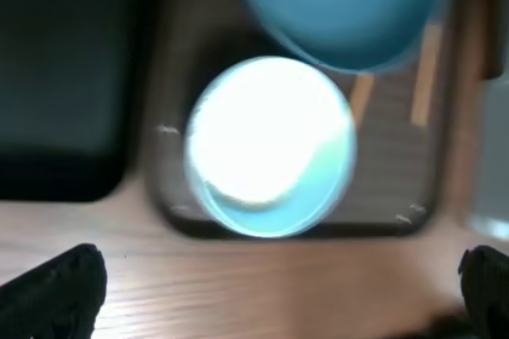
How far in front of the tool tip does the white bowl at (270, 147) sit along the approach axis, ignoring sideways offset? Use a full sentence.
The gripper's remaining advance to be level with the white bowl is 193 mm.
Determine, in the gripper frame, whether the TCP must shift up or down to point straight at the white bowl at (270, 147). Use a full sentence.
For pointing at the white bowl at (270, 147), the required vertical shift in the end effector's frame is down.
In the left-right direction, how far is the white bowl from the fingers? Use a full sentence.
The sideways correction needed to align the end effector with the white bowl is 9 mm left.
